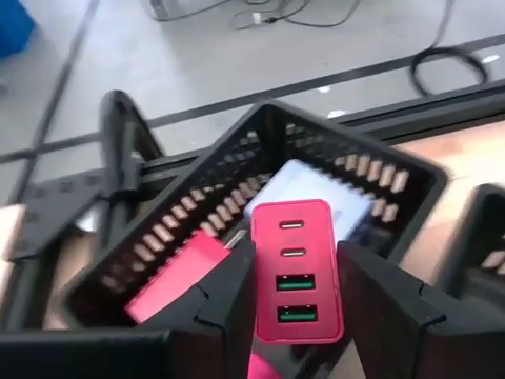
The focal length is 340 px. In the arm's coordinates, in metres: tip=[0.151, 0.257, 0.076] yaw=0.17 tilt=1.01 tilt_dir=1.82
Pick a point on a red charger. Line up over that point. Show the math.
Red charger: at (294, 271)
Spot straight below the gripper: (295, 252)
Offset right in the image ≈ -0.001 m
Offset up in the image ≈ -0.009 m
Image right, in the arm's axes = (cos(yaw), sin(yaw)) = (cos(0.17), sin(0.17)) = (0.986, 0.169)
Image up, in the arm's axes = (-sin(yaw), cos(yaw)) = (-0.169, 0.986)
Move = offset right * image right + offset up * image up = -0.001 * (0.986, 0.169) + (-0.009) * (-0.169, 0.986) = (0.001, -0.009) m
Target = tip + move = (0.151, 0.257) + (0.001, -0.009) = (0.152, 0.248) m
Distance to move = sqrt(0.001^2 + (-0.009)^2) = 0.009 m
Lined up already (within 0.02 m)? 0.009 < 0.02, so yes
